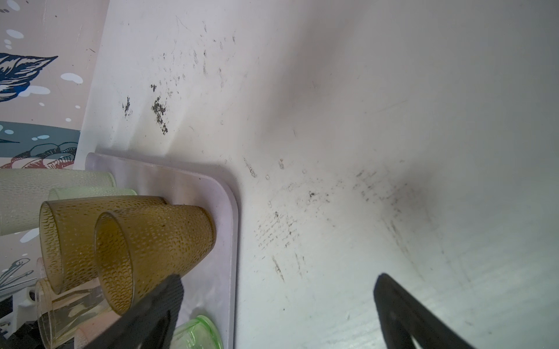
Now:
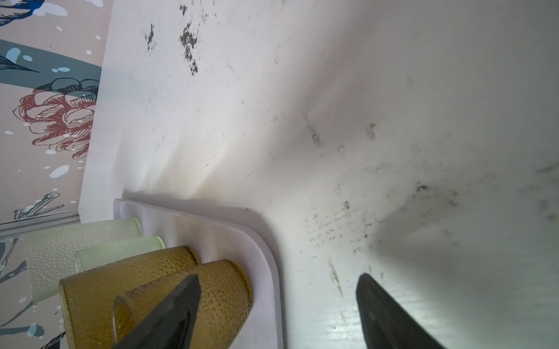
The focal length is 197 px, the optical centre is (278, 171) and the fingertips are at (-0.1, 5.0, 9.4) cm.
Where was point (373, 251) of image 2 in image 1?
[295, 242]
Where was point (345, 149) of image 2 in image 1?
[270, 177]
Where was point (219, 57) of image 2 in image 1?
[183, 121]
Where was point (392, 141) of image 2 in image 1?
[293, 168]
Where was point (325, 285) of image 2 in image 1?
[272, 277]
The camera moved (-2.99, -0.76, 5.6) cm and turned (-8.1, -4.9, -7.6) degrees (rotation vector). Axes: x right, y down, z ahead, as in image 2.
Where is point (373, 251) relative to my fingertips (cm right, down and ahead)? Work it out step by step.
Match in image 1: (295, 242)
Lens distortion: small
Without the rotation = (295, 242) rotated by (8.1, 4.9, 7.6) degrees = (304, 215)
Disparity in x = 304 − 373 = -69 px
Pixels from centre = 304 − 278 = 26 px
Depth = (focal length × move right − pixels from centre × move ahead) / disparity = (197 × (-2.99) − 26 × 5.6) / (-69) = (-589.03 − 145.6) / (-69) = -734.63 / (-69) = 10.6 cm
Right of the camera ≈ 5.1 cm
Down from the camera ≈ 4.1 cm
Offset = (right, down, depth) − fingertips = (5.1, 4.1, 10.6) − (-0.1, 5.0, 9.4) = (5.2, -0.9, 1.2) cm
Would closing now pinch that exact spot? no
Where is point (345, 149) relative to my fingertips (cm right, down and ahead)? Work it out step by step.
Match in image 1: (270, 177)
Lens distortion: small
Without the rotation = (270, 177) rotated by (8.1, 4.9, 7.6) degrees = (288, 149)
Disparity in x = 288 − 345 = -57 px
Pixels from centre = 288 − 278 = 10 px
Depth = (focal length × move right − pixels from centre × move ahead) / disparity = (197 × (-2.99) − 10 × 5.6) / (-57) = (-589.03 − 56) / (-57) = -645.03 / (-57) = 11.3 cm
Right of the camera = (x − centre x) × depth / focal length = (345 − 278) × 11.3 / 197 = 3.8 cm
Down from the camera = (y − centre y) × depth / focal length = (149 − 171) × 11.3 / 197 = -1.3 cm
Offset = (right, down, depth) − fingertips = (3.8, -1.3, 11.3) − (-0.1, 5.0, 9.4) = (3.9, -6.3, 1.9) cm
Would closing now pinch that exact spot? no
